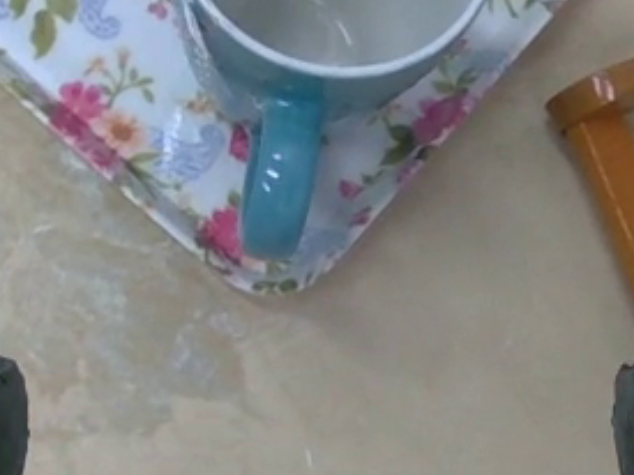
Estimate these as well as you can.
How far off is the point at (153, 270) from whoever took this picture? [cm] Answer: 32.6
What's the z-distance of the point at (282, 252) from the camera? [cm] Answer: 25.7
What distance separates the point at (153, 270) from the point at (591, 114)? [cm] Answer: 15.2
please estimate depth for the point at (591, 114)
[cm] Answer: 32.9
